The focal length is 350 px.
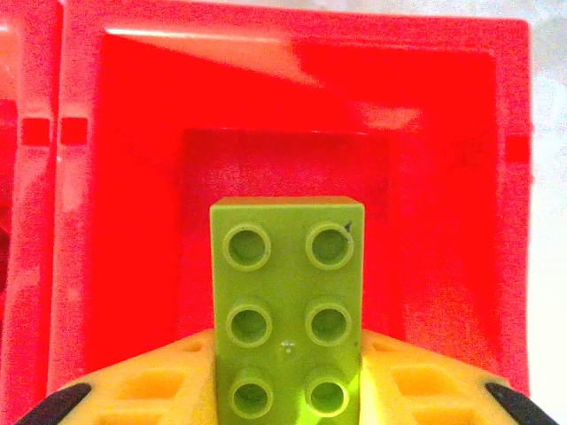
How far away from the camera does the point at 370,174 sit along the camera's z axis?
163 mm

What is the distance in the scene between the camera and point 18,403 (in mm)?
81

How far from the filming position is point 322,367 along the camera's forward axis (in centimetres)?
7.5

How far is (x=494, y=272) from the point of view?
0.089 metres

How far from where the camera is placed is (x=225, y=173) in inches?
6.26

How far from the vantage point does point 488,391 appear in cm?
6.1

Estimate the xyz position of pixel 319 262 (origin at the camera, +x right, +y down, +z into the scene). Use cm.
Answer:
(0.7, 0.9, 7.1)

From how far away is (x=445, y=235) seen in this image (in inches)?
4.45

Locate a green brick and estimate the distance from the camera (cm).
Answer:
(284, 293), 7.4 cm

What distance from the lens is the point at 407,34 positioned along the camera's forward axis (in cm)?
8.9

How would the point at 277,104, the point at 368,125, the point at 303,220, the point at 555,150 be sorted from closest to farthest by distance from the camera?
the point at 303,220, the point at 277,104, the point at 368,125, the point at 555,150

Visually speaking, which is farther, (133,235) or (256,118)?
(256,118)

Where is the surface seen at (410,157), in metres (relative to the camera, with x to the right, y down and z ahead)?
(0.053, -0.025, 0.145)

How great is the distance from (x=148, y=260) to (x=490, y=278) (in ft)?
0.345

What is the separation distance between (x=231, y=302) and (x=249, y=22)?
2.69 inches

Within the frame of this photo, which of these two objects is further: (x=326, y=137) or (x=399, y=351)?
(x=326, y=137)

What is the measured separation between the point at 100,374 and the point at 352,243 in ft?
0.184

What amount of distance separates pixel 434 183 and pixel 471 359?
57 mm
